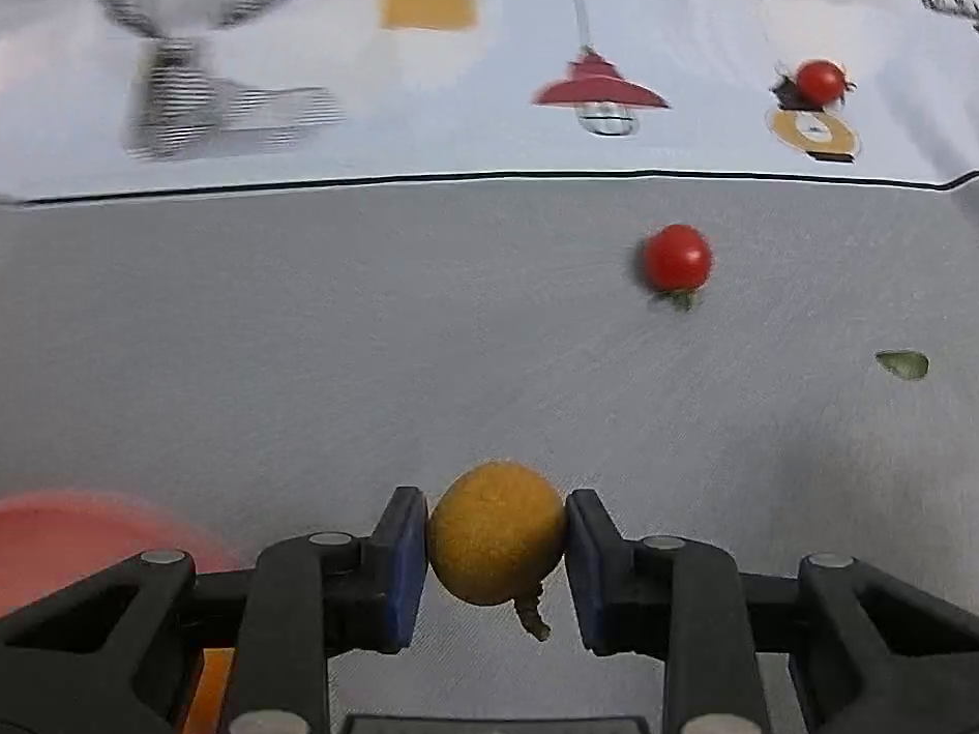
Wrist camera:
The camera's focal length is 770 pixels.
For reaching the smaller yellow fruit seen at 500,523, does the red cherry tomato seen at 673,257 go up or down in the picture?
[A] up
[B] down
B
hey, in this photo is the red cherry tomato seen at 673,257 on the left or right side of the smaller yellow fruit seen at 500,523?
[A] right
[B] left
A
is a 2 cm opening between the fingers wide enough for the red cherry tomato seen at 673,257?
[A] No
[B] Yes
A
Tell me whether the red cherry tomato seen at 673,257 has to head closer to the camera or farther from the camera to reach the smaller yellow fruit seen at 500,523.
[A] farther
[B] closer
B
